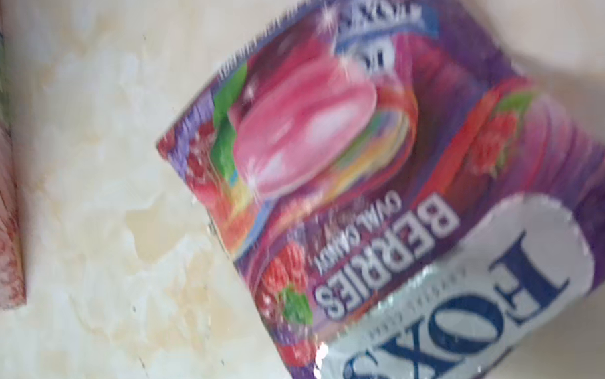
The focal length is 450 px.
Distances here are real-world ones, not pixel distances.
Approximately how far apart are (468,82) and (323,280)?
0.071 m

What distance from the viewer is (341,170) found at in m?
0.137

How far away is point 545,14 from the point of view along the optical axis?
5.71 inches

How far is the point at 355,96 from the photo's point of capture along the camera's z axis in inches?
5.40

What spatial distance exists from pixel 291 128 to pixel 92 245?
0.158 metres

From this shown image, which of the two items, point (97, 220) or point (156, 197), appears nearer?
point (156, 197)

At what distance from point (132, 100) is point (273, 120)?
0.402 feet

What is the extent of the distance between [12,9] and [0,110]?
64 mm

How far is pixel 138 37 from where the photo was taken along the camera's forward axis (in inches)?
9.69

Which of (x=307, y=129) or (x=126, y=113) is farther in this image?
(x=126, y=113)

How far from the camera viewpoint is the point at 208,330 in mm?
206

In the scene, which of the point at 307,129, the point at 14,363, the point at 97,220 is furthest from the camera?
the point at 14,363

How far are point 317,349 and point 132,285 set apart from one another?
12.9cm

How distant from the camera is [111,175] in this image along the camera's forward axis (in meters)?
0.249

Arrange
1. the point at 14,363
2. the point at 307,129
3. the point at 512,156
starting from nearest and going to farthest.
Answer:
the point at 512,156
the point at 307,129
the point at 14,363

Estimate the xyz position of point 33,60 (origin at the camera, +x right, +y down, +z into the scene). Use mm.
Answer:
(-161, -72, 293)

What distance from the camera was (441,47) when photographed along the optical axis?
0.134 meters

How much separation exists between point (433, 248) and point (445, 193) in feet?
0.049

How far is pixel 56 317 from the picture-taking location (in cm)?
26.3

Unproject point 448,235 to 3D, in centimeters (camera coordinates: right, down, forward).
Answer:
(4.1, 1.2, 12.2)

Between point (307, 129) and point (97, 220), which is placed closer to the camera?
point (307, 129)

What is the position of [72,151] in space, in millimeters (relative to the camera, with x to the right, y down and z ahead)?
(-127, -19, 267)

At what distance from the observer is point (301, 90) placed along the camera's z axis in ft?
0.484
